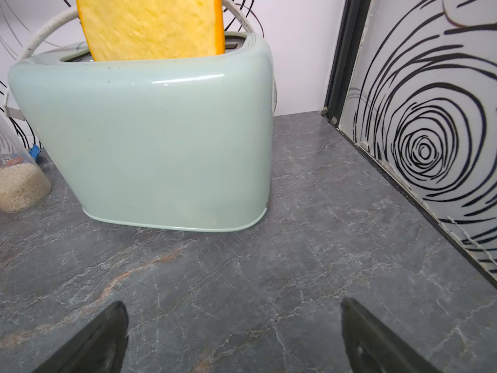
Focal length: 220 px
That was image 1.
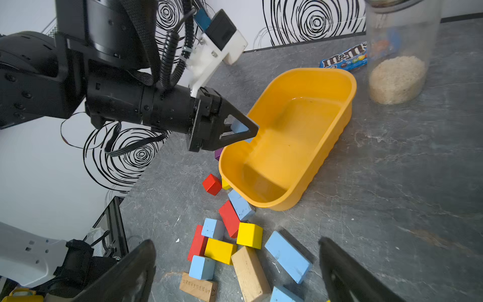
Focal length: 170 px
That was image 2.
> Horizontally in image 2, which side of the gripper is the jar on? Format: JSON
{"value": "right"}
